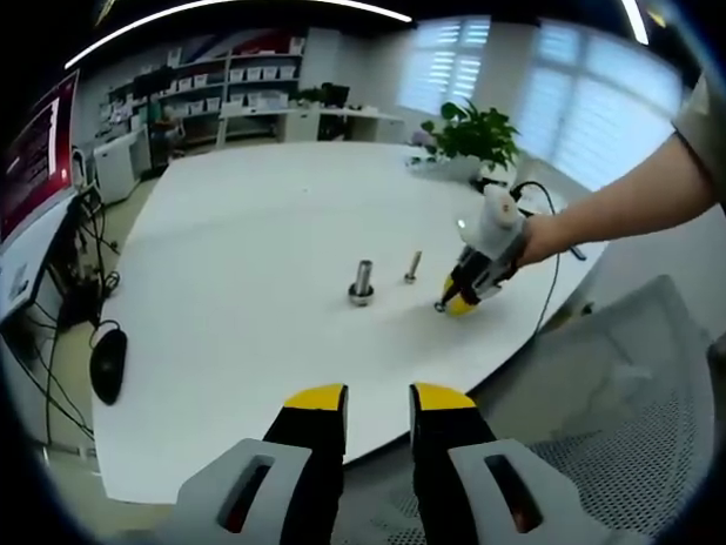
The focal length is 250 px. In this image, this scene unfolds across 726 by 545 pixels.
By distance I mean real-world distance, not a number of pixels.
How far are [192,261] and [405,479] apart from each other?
0.456m

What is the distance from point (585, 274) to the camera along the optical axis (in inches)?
22.28

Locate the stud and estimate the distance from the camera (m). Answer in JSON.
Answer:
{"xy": [360, 281], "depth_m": 0.335}

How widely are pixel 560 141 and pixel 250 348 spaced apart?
111.03 inches

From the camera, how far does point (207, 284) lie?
1.103 ft

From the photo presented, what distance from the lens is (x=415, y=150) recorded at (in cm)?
126.5

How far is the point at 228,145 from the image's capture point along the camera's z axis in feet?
11.659

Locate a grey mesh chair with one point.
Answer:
(642, 387)

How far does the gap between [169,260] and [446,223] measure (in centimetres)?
63.2

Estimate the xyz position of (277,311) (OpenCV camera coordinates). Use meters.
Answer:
(-0.117, 0.053, 0.324)

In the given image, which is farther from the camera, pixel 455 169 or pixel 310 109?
pixel 310 109

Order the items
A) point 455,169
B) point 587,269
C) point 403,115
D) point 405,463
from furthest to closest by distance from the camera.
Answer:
1. point 403,115
2. point 455,169
3. point 587,269
4. point 405,463

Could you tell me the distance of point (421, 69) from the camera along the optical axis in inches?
114.07

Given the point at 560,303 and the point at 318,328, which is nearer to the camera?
the point at 318,328

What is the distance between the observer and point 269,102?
2.517 metres

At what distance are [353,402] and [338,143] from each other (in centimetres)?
117.4

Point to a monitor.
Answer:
[31, 188]

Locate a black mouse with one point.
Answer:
[111,363]

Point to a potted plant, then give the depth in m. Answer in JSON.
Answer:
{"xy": [477, 130], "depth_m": 0.778}

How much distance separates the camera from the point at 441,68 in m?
2.587

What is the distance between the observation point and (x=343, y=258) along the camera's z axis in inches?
16.99

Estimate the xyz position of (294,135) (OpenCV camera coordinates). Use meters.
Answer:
(-0.852, -1.655, 2.615)
